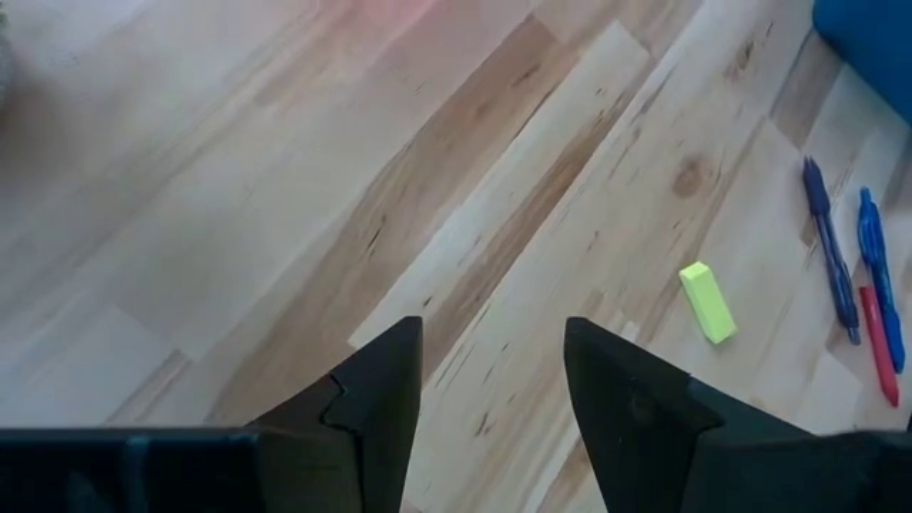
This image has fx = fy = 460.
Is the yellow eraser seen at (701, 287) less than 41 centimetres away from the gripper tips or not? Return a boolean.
True

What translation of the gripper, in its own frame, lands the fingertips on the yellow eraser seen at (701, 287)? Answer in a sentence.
In the gripper's own frame, the offset from the fingertips to the yellow eraser seen at (701, 287) is 0.15 metres right, 0.06 metres down and 0.18 metres forward.

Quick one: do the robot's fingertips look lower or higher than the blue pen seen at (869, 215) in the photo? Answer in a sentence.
In the photo, the robot's fingertips appear lower than the blue pen seen at (869, 215).

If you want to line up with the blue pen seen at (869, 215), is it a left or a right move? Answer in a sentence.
To reach the blue pen seen at (869, 215), the hand has to go right.

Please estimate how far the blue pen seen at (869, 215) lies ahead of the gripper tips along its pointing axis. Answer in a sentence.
Counting only the direction the gripper points, the blue pen seen at (869, 215) is ahead of the jaw tips by 0.25 metres.

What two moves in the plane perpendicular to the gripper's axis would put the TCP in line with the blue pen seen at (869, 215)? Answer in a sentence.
To center the blue pen seen at (869, 215) on the tool axis, the gripper moves 0.31 metres right and 0.03 metres down.

